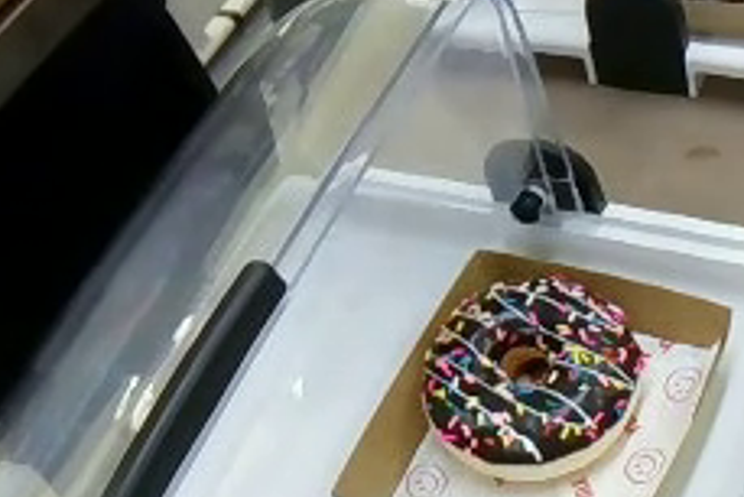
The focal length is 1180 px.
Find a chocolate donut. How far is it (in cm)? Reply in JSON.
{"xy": [537, 362], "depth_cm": 49.6}
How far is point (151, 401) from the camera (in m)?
0.322
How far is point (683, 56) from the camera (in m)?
0.602
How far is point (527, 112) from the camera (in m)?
0.511
